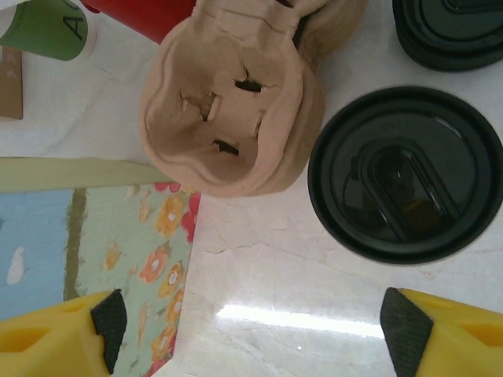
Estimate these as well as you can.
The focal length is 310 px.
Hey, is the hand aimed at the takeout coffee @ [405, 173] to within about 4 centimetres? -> no
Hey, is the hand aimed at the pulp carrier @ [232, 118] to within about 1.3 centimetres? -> no
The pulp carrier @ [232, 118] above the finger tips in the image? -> yes
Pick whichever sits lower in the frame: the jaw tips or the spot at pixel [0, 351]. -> the spot at pixel [0, 351]
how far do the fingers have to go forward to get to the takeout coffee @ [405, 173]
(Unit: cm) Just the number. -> 6.3
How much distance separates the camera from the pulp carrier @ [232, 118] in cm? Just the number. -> 22.9
